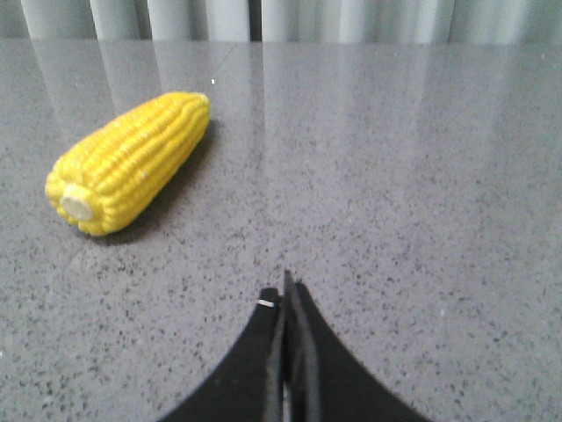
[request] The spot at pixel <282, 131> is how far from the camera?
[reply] About 37.1 centimeters from the camera.
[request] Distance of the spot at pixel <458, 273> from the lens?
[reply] 21.7 centimeters.
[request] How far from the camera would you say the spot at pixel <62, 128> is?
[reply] 38.0 centimeters.
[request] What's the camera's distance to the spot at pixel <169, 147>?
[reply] The spot at pixel <169, 147> sits about 27.3 centimeters away.
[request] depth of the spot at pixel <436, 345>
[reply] 18.1 centimeters from the camera.
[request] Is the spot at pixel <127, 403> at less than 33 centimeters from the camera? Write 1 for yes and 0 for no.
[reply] 1
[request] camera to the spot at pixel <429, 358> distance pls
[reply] About 17.5 centimeters from the camera.
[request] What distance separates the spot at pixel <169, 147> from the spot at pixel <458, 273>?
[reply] It's about 18.2 centimeters.
